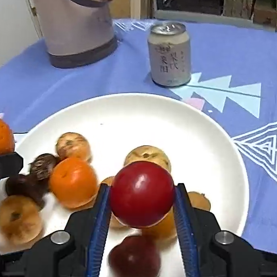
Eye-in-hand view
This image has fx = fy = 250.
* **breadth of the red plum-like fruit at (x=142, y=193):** 30 millimeters.
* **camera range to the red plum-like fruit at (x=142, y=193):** 109 millimeters.
